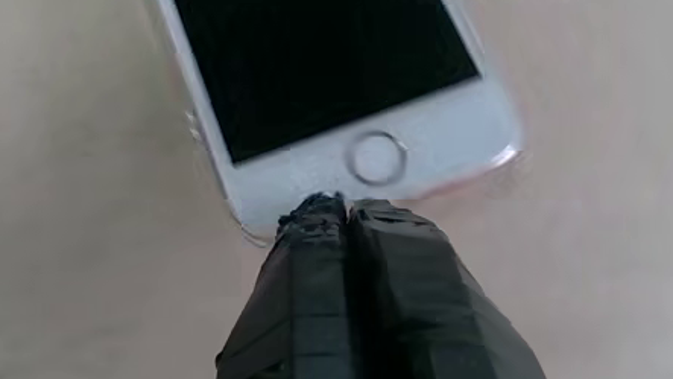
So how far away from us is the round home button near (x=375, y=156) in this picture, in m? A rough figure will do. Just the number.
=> 0.12
